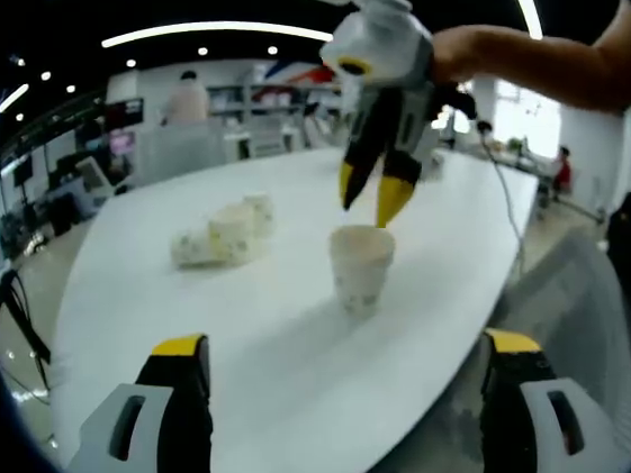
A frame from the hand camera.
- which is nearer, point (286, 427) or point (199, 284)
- Point (286, 427)
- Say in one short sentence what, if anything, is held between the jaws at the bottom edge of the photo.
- The gripper isn't holding anything.
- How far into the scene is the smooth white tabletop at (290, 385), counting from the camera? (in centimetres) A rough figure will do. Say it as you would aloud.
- Twenty centimetres
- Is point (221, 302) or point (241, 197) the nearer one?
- Point (221, 302)
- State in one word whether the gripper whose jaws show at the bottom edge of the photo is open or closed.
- Open
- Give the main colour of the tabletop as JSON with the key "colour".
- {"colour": "white"}
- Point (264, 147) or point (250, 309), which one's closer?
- Point (250, 309)
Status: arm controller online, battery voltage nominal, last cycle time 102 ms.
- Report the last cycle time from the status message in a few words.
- It was 102 ms.
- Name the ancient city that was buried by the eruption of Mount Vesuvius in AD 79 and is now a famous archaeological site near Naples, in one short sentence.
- The city was Pompeii.
